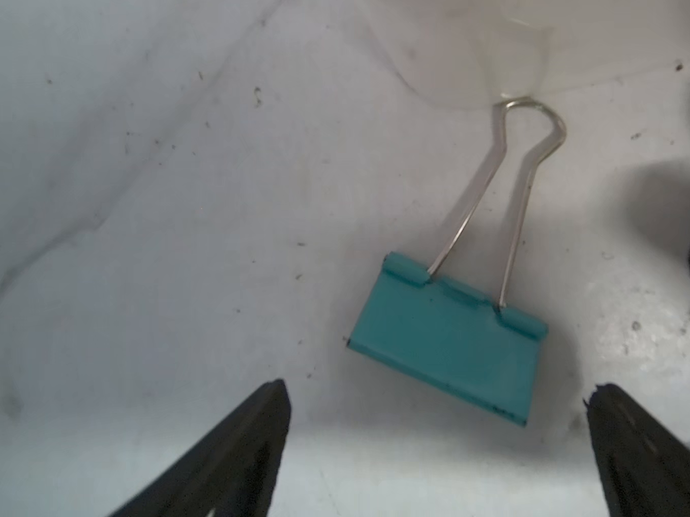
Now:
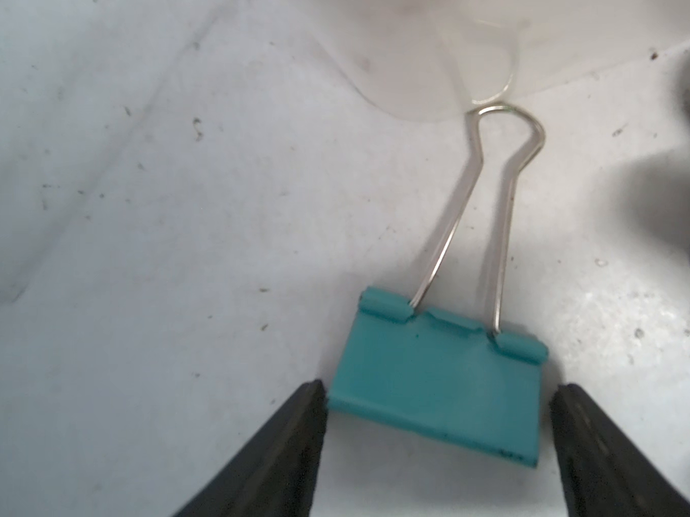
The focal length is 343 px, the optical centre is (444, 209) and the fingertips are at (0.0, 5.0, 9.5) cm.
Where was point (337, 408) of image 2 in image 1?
[357, 349]
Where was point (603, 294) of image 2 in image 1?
[605, 285]
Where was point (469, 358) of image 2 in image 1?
[476, 325]
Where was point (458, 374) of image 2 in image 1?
[464, 338]
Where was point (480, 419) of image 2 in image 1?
[480, 379]
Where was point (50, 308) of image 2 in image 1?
[123, 239]
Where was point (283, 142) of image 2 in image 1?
[329, 115]
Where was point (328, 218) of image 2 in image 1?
[362, 187]
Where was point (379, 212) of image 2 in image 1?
[407, 186]
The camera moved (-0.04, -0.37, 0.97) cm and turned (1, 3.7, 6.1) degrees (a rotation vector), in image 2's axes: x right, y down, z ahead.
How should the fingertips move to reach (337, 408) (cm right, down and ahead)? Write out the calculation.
In image 1: (357, 349)
Lens distortion: small
With the camera's turn undone = (357, 349) rotated by (-1, -3.7, -6.1) degrees = (349, 368)
Disparity in y = 368 − 408 = -40 px
Pixels from centre = 368 − 209 = 159 px
Depth = (focal length × move down − pixels from centre × move ahead) ÷ disparity = (343 × (-0.37) − 159 × 0.97) ÷ (-40) = (-126.91 − 154.23) ÷ (-40) = -281.14 ÷ (-40) = 7.0 cm
Right of the camera ≈ -2.2 cm
Down from the camera ≈ 3.8 cm
Offset = (right, down, depth) − fingertips = (-2.2, 3.8, 7.0) − (0.0, 5.0, 9.5) = (-2.2, -1.2, -2.5) cm
Would the fingertips close on that exact spot? no
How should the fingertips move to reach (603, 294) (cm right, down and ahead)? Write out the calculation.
In image 1: (605, 285)
Lens distortion: small
With the camera's turn undone = (605, 285) rotated by (-1, -3.7, -6.1) degrees = (586, 273)
Disparity in y = 273 − 294 = -21 px
Pixels from centre = 273 − 209 = 64 px
Depth = (focal length × move down − pixels from centre × move ahead) ÷ disparity = (343 × (-0.37) − 64 × 0.97) ÷ (-21) = (-126.91 − 62.08) ÷ (-21) = -188.99 ÷ (-21) = 9.0 cm
Right of the camera = (x − centre x) × depth ÷ focal length = (603 − 444) × 9.0 ÷ 343 = 4.2 cm
Down from the camera = (y − centre y) × depth ÷ focal length = (294 − 209) × 9.0 ÷ 343 = 2.2 cm
Offset = (right, down, depth) − fingertips = (4.2, 2.2, 9.0) − (0.0, 5.0, 9.5) = (4.2, -2.8, -0.5) cm
Would the fingertips close on that exact spot? no
